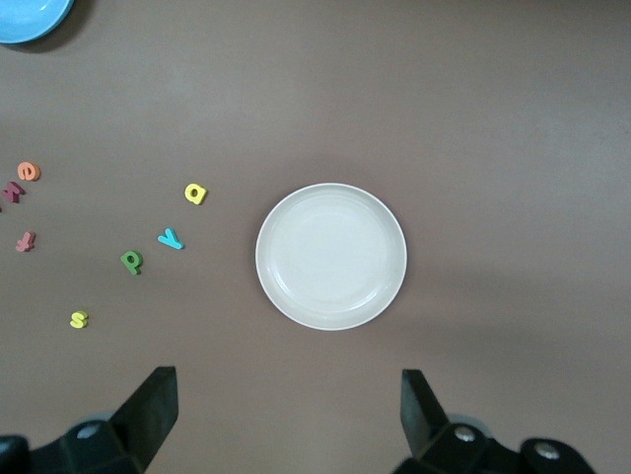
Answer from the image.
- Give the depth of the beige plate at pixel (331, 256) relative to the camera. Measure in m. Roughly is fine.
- ~0.52 meters
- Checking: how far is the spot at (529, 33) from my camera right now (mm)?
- ~463 millimeters
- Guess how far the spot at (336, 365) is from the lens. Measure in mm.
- ~557 millimeters
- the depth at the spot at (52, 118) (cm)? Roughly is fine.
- ~52 centimeters
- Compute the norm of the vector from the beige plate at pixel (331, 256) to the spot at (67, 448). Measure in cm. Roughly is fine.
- ~43 centimeters
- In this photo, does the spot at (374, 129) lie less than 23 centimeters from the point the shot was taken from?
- no
